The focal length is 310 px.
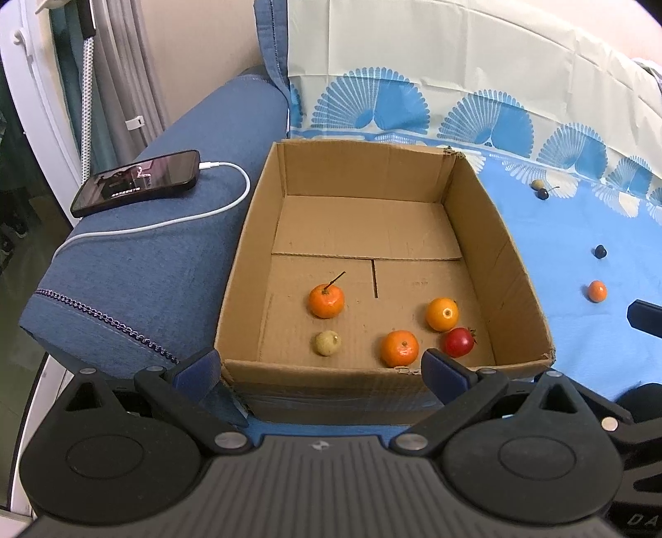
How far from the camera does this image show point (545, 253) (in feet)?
1.462

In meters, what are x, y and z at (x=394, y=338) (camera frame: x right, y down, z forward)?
(0.070, 0.061, 0.296)

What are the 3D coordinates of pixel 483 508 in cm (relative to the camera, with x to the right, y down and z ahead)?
(2.8, 4.0, 3.6)

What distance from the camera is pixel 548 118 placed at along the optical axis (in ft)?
1.810

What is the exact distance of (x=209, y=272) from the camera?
29.5 centimetres

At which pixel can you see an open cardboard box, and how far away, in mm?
[509, 265], 288 mm

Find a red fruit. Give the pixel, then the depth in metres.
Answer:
(458,342), 0.297 metres

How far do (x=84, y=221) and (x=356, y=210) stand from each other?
37.8cm

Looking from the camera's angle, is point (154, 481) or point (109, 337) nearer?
point (154, 481)

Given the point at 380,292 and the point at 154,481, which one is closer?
the point at 154,481

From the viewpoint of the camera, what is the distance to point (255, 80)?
58.1cm

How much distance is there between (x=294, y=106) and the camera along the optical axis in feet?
2.039

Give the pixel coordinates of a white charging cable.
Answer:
(173, 221)

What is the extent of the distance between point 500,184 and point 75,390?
72.0 cm

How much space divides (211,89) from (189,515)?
1.033m

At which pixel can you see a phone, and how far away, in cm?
(137, 182), 28.5 cm

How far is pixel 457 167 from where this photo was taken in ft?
1.363

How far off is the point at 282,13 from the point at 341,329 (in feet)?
2.193

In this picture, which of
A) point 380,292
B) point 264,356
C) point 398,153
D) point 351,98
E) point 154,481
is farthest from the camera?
point 351,98

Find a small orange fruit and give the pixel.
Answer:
(597, 290)

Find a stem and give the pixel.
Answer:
(334, 280)

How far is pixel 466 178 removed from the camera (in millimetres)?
392

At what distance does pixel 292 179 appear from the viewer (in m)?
0.464
